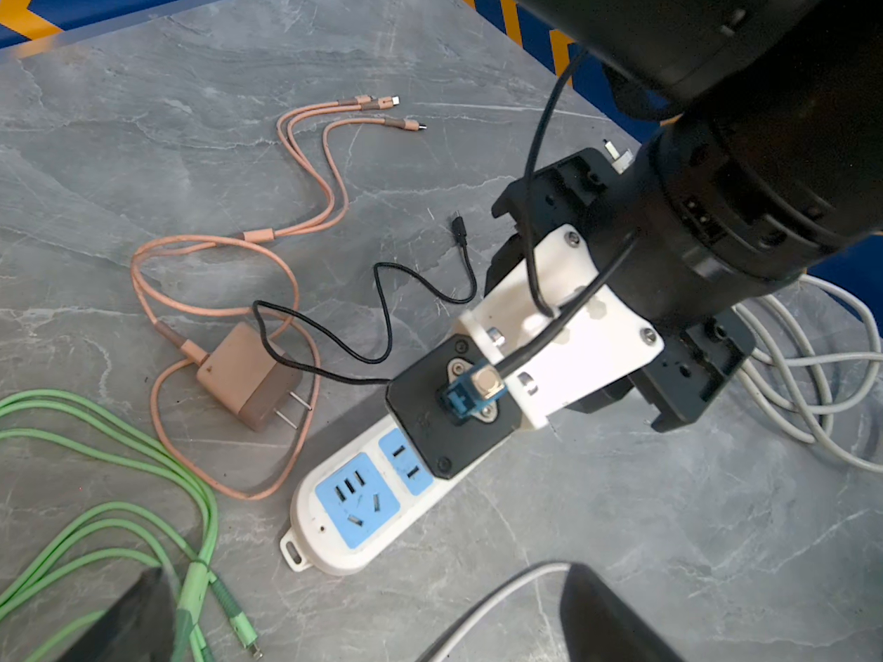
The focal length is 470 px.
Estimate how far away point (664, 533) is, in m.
0.307
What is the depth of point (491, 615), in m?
0.259
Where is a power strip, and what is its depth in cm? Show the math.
Position in the image: (370, 488)
Edge pixels: (332, 455), (401, 532)
Size in the image = √((401 - 332)² + (532 - 455)²) = 103 px
Physical size ≈ 5.0 cm
Distance = focal length · physical size / size in the image = 470 · 5.0 / 103 = 22.8 cm
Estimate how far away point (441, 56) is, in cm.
50.1
